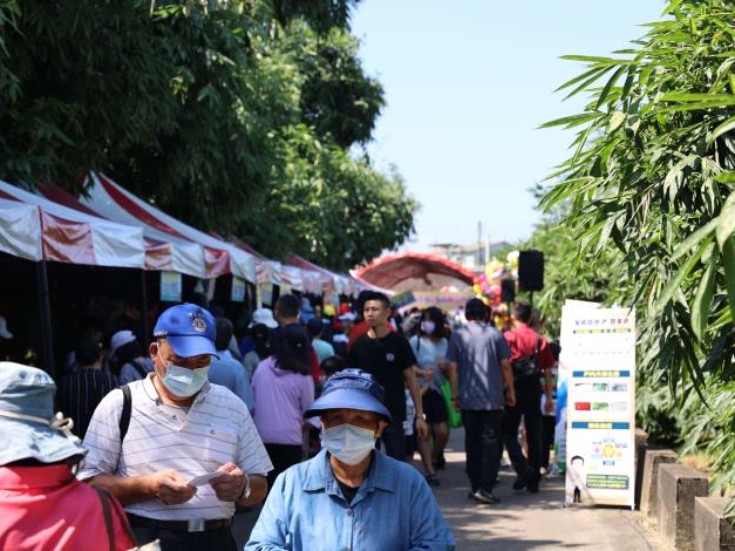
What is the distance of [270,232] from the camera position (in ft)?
89.9

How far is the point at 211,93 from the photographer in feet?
55.4

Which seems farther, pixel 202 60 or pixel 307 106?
pixel 307 106

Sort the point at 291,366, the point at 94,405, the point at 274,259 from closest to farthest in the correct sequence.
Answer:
1. the point at 94,405
2. the point at 291,366
3. the point at 274,259

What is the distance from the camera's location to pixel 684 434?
490 inches

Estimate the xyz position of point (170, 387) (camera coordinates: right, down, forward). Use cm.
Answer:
(-73, 42, 469)

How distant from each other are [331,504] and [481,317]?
26.2 ft

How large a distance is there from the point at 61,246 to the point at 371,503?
5.95 metres

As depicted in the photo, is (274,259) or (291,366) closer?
(291,366)

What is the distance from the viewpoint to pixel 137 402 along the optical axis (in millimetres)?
4703

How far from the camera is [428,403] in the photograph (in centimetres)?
1378

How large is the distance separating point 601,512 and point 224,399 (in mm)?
7321

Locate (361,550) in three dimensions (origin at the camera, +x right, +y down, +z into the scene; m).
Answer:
(-0.02, 0.86, 3.91)

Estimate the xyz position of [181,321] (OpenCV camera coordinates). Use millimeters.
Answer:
(-708, 176, 4777)

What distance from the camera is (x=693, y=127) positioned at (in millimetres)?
5164

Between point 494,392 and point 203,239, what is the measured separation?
17.8ft

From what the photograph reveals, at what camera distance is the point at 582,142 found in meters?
5.82

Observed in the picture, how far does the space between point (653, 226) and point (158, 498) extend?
101 inches

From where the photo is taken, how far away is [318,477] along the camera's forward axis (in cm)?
401

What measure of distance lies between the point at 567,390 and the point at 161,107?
589cm

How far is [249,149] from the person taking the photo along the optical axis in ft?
65.2

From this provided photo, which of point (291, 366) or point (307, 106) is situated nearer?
point (291, 366)

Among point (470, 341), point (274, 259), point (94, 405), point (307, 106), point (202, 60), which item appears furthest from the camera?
point (307, 106)
